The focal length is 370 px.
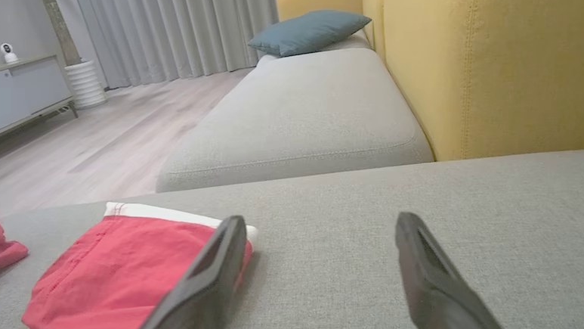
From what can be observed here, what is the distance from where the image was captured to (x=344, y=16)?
1832mm

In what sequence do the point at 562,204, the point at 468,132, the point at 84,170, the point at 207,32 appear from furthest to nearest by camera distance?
the point at 207,32, the point at 84,170, the point at 468,132, the point at 562,204

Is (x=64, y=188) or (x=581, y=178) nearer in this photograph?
(x=581, y=178)

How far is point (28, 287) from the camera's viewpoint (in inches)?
15.63

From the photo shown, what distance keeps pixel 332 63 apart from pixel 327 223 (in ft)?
3.466

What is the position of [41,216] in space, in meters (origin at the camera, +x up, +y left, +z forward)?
(-0.081, 0.383, 0.585)

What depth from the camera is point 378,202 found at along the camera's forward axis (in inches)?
16.27

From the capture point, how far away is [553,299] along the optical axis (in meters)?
0.254

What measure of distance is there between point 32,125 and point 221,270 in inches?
144.65

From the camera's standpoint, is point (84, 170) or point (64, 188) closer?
point (64, 188)

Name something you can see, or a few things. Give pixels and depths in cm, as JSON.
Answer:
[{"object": "neatly folded red garment", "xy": [126, 272], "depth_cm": 31.1}]

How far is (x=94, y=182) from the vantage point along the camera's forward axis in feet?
5.736

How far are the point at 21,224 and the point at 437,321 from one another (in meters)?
0.662

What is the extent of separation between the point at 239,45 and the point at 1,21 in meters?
1.890

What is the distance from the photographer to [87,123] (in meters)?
2.856

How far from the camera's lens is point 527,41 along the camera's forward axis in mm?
519

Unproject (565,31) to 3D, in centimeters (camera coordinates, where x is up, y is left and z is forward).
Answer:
(18.7, -38.2, 50.6)

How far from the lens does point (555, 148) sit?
1.881ft
